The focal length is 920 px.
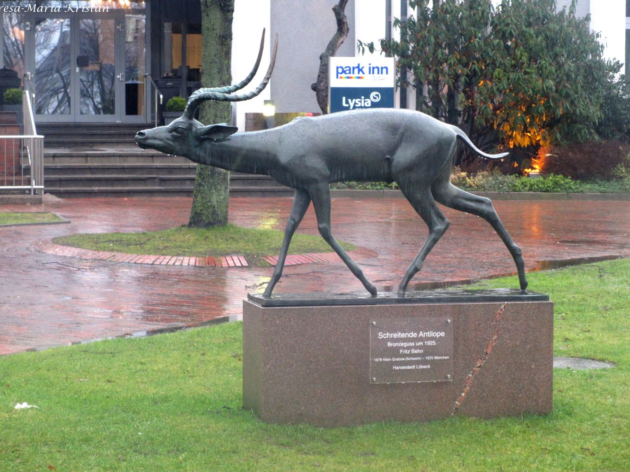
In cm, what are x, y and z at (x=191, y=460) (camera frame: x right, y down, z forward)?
(-62, 113, 462)

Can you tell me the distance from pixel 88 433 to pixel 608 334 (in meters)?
4.54

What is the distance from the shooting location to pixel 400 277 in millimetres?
10464

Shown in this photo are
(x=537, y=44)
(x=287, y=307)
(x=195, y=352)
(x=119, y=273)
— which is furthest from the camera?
(x=537, y=44)

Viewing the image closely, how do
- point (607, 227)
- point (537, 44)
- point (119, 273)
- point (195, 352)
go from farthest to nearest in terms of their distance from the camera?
1. point (537, 44)
2. point (607, 227)
3. point (119, 273)
4. point (195, 352)

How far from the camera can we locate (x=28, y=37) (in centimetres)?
2589

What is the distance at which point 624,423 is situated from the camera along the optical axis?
533cm

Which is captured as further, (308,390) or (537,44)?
(537,44)

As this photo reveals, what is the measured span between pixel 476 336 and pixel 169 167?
16.0 metres

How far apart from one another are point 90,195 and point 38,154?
225 centimetres

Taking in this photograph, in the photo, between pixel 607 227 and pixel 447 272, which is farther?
pixel 607 227

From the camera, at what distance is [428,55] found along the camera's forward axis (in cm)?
2339

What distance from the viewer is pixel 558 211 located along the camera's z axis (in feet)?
63.0

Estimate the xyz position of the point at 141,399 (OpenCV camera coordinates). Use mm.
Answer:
(-1076, 1013, 5689)

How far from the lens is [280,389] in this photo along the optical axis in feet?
17.0

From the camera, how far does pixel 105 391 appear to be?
19.1 ft

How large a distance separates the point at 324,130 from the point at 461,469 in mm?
2050

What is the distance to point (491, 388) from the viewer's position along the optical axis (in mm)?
5420

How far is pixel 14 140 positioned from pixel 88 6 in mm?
9531

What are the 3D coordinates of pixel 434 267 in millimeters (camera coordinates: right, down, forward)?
(1504, 392, 11477)

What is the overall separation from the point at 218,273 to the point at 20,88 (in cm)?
1577

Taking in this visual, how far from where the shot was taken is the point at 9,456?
464 centimetres

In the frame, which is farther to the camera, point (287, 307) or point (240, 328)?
point (240, 328)
